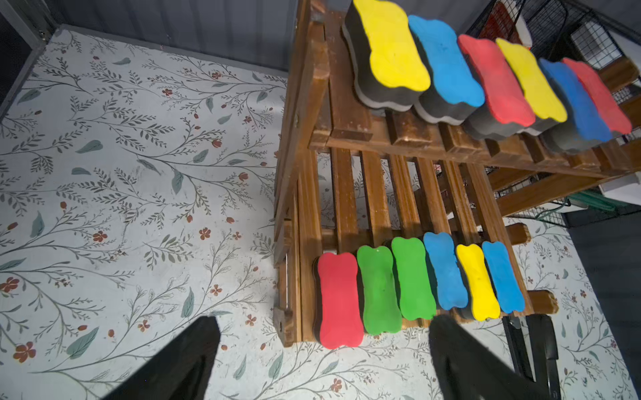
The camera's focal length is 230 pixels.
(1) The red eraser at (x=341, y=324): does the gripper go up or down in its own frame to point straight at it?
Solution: down
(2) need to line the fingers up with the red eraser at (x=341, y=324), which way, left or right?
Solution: right
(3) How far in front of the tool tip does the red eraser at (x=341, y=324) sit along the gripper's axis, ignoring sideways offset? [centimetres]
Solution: 5.4 cm
